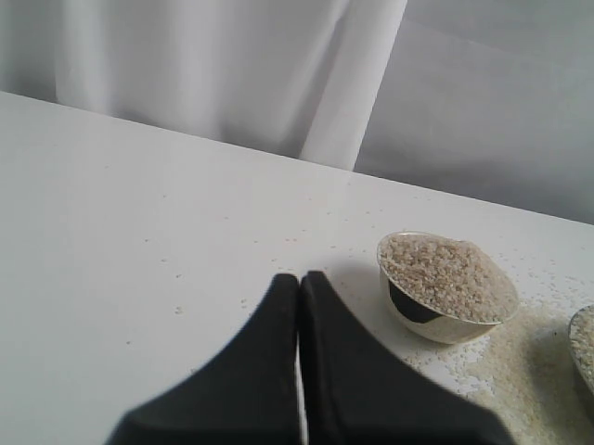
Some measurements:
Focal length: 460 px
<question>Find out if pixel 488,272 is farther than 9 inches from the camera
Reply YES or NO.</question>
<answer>YES.</answer>
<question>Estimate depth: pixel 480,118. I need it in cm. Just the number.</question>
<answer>69.1</answer>
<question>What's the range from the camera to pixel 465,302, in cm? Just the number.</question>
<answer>37.8</answer>
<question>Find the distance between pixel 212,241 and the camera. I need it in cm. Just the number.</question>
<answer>46.3</answer>
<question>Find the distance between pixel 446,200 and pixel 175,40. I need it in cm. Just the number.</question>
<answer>45.2</answer>
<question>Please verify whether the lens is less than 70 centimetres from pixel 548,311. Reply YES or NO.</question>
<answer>YES.</answer>
